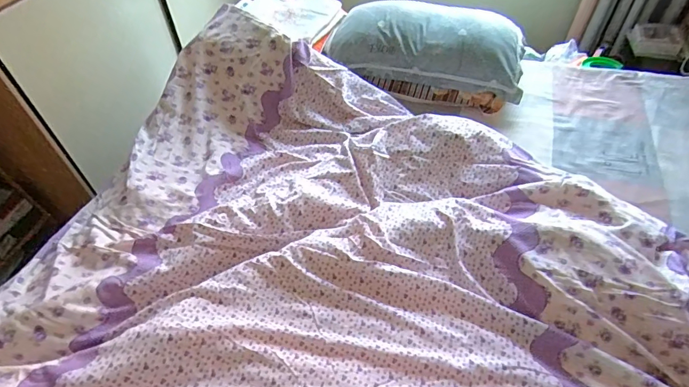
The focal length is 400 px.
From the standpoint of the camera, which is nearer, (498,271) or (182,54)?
(498,271)

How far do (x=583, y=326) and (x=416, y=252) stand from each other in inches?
14.78

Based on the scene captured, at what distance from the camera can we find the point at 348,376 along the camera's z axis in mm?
791

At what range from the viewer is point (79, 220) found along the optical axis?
3.636ft

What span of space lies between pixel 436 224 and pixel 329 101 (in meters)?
0.548

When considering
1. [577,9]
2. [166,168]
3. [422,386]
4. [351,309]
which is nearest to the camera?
[422,386]

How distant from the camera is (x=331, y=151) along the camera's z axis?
121.7 centimetres

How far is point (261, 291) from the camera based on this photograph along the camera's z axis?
36.15 inches

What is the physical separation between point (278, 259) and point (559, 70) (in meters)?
1.242

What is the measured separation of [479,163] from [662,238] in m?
0.447

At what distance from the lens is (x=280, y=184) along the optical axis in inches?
45.06

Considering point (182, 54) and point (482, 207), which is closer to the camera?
point (482, 207)

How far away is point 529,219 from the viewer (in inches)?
36.96

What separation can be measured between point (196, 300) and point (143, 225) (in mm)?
297

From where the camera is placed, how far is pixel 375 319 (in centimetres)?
87.8

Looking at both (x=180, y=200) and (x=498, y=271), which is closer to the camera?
(x=498, y=271)

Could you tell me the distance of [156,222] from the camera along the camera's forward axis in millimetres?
1059

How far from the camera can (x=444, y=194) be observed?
3.596ft

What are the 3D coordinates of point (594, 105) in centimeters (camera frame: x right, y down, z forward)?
(84.3, -29.8, 134.5)

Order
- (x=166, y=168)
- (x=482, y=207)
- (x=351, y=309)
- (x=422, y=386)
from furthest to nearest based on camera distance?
(x=166, y=168), (x=482, y=207), (x=351, y=309), (x=422, y=386)

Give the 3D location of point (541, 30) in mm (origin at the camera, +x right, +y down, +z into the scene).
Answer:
(979, -809, 1991)

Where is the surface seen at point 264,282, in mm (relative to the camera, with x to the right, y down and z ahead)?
(-181, 205, 928)

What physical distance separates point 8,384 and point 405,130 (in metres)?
1.025
